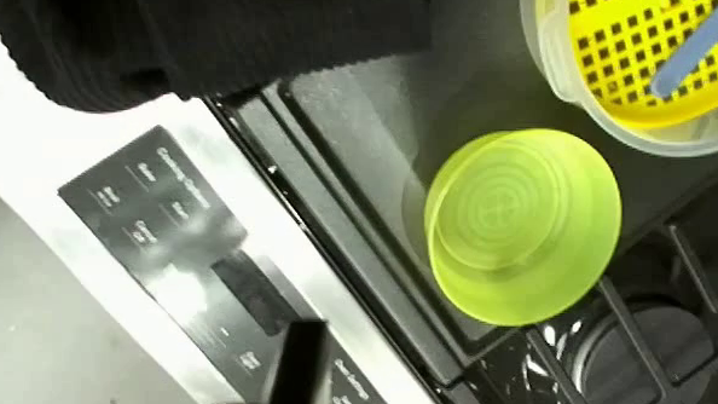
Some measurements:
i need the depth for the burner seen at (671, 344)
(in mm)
652 mm.
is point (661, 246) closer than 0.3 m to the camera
no
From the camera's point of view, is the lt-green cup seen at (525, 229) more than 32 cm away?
yes
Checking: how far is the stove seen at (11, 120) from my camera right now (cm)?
I'd estimate 50.1 cm.
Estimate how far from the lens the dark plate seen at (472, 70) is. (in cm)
The dark plate seen at (472, 70) sits about 51.6 cm away.
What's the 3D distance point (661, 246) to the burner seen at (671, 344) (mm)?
It's about 90 mm.
